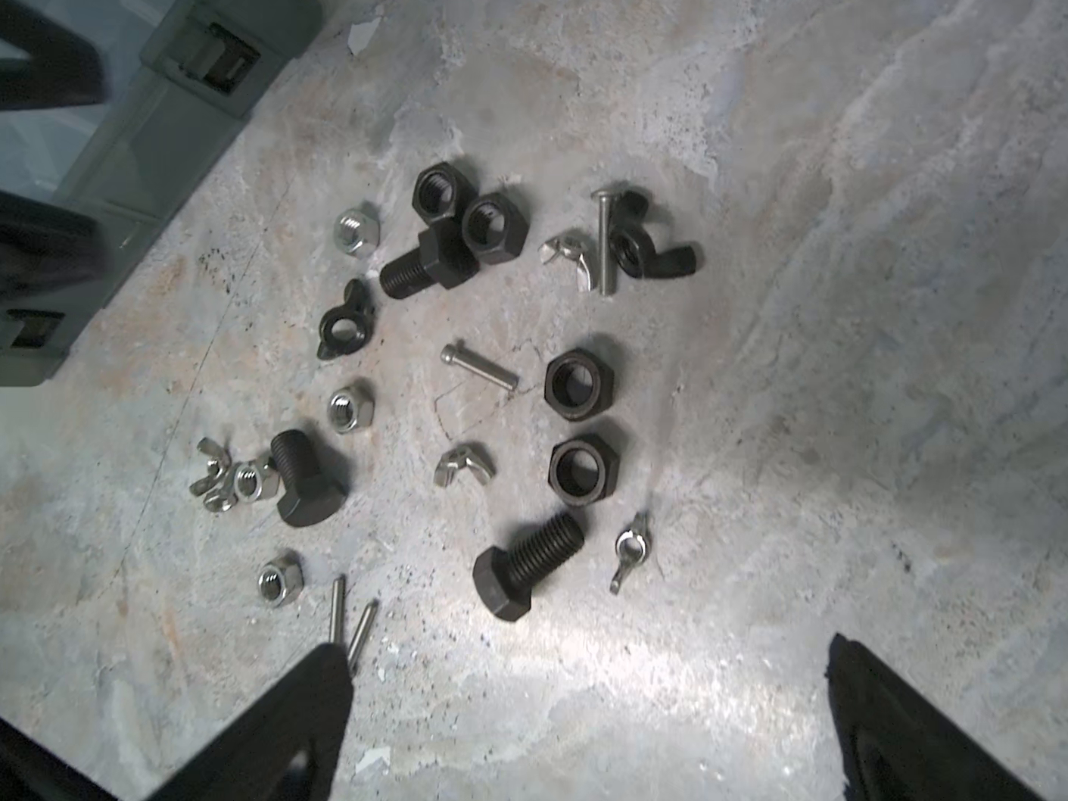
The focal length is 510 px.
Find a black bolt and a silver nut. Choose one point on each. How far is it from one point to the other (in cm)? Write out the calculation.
Black bolt: at (510, 571), depth ≈ 19.1 cm
Silver nut: at (348, 411), depth ≈ 23.9 cm
Difference in the image plane ≈ 9.8 cm
Depth difference = 23.9 - 19.1 = 4.8 cm
Straight-line distance = √(difference in the image plane² + depth difference²) = √(9.8² + 4.8²) = 10.9 cm
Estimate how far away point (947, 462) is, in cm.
15.9
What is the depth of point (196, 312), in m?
0.285
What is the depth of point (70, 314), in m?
0.307
